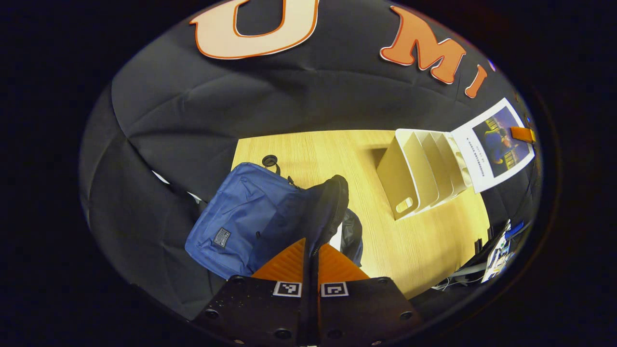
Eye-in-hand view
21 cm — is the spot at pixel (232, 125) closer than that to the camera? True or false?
false
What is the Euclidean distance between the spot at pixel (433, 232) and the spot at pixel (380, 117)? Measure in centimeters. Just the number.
53.6
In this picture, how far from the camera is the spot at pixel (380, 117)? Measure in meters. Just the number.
0.526
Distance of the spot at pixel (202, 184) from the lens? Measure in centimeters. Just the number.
64.2
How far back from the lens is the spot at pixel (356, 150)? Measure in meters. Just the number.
0.569
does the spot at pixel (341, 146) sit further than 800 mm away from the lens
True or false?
false
